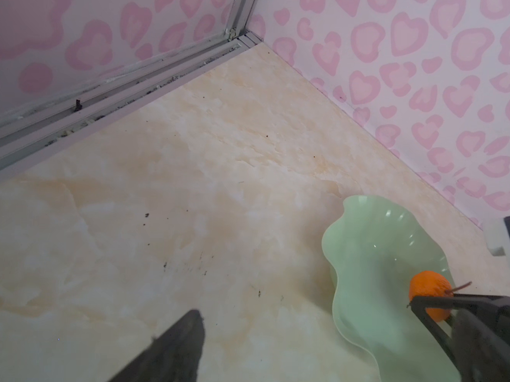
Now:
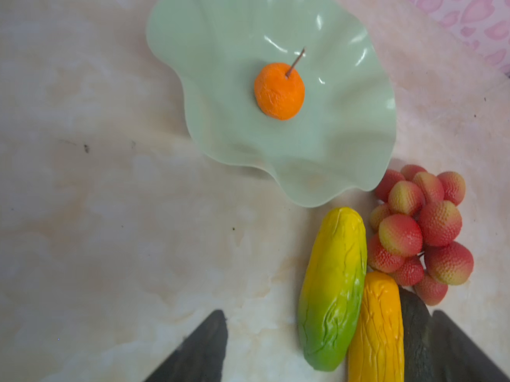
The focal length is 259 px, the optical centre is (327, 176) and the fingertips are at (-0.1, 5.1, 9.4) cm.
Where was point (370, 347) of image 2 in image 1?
out of view
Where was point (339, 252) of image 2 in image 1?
out of view
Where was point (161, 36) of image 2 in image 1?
[327, 242]
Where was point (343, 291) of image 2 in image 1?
out of view
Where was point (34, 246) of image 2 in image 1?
[217, 356]
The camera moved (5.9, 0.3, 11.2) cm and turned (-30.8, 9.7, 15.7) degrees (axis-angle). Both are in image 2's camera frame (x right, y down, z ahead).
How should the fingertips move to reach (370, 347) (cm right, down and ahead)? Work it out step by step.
Match in image 1: out of view, so can't triangulate
Depth ~ 21.6 cm
Right of the camera ~ 3.7 cm
Down from the camera ~ 13.4 cm
Offset = (right, down, depth) - fingertips = (3.7, 13.4, 21.6) - (-0.1, 5.1, 9.4) = (3.8, 8.3, 12.2) cm
Would closing now pinch that exact spot? no
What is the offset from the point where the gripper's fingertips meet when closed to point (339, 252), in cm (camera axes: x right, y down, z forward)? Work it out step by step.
Match in image 1: out of view, so can't triangulate
Depth ~ 20.8 cm
Right of the camera ~ 1.0 cm
Down from the camera ~ 5.7 cm
Offset = (right, down, depth) - fingertips = (1.0, 5.7, 20.8) - (-0.1, 5.1, 9.4) = (1.1, 0.6, 11.4) cm
Would closing now pinch that exact spot? no
